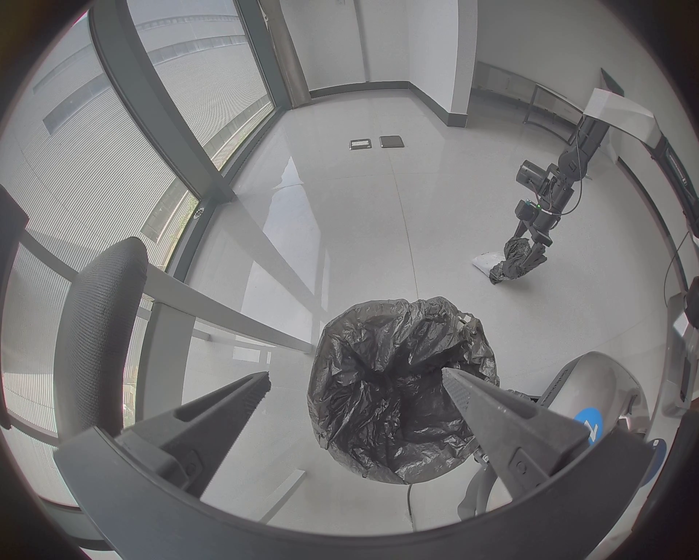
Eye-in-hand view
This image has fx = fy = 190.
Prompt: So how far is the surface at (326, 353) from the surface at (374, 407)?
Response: 107 mm

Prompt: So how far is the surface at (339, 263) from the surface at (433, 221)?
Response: 355 mm

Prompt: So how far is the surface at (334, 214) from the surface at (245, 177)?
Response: 695 mm

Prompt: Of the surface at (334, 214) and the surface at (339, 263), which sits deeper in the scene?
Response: the surface at (334, 214)

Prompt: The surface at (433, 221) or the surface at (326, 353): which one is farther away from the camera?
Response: the surface at (433, 221)

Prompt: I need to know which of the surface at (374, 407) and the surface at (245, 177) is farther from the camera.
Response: the surface at (245, 177)

